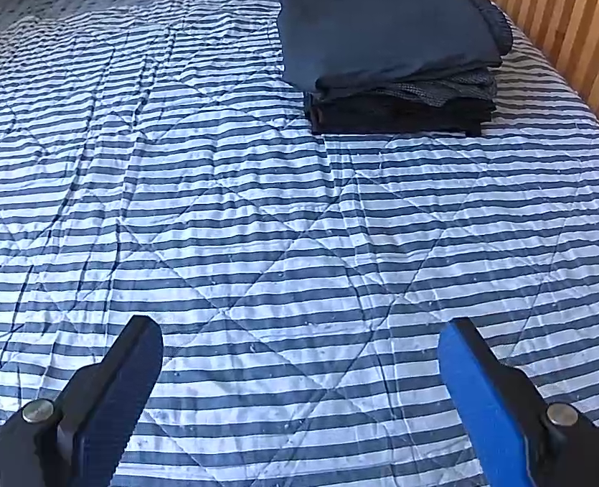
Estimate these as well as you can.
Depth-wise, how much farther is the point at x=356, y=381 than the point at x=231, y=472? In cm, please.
4.4 centimeters
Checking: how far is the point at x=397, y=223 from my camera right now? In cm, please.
42.6 centimeters
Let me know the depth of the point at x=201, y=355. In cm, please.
34.3 centimeters
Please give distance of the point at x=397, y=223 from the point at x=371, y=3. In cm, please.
28.0 centimeters
